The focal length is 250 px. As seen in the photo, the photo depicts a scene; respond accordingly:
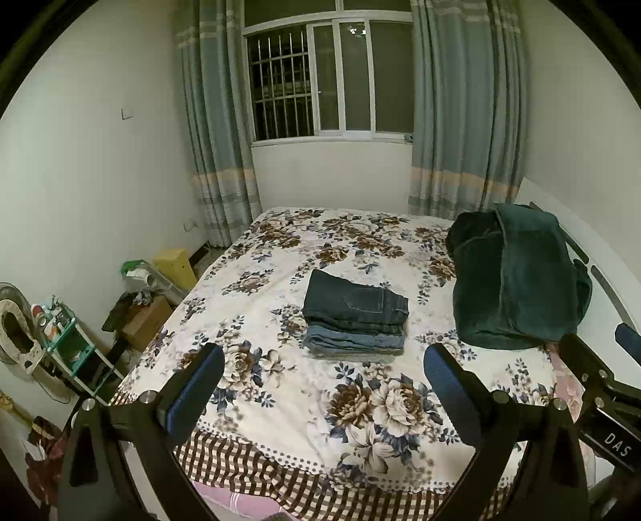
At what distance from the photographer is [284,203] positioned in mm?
2020

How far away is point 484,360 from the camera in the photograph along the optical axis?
0.694 metres

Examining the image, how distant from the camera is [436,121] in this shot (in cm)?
126.1

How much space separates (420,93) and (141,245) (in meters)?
2.274

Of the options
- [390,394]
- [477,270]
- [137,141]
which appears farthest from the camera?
[137,141]

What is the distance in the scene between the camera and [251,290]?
41.64 inches

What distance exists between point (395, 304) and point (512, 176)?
1510 millimetres

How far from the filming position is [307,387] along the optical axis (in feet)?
2.246

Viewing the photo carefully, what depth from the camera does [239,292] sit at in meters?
1.053

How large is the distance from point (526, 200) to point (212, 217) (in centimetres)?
260.6

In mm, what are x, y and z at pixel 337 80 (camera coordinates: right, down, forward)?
(114, -1422, 1419)

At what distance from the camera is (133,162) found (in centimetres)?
125.7

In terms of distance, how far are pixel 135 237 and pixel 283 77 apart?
1.750 meters

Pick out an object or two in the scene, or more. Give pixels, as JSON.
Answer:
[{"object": "window", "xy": [329, 80]}]

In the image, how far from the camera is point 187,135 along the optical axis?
168.1 centimetres

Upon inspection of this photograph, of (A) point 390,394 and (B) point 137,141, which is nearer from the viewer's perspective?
(A) point 390,394

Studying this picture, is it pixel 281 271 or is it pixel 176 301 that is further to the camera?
pixel 176 301

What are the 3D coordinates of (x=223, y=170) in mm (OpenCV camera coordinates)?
(-833, -846, 1809)
